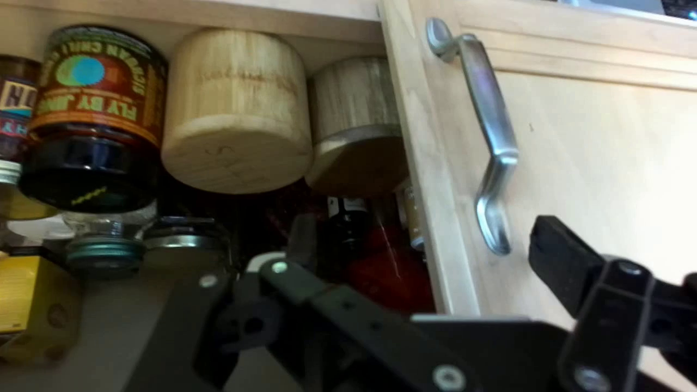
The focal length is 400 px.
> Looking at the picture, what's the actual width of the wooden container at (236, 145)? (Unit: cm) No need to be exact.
8
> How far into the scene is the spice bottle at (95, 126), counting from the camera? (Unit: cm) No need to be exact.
20
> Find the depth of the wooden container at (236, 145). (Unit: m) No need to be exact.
0.22
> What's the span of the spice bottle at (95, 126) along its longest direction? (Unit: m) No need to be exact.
0.10
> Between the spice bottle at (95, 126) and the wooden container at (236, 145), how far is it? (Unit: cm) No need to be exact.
7
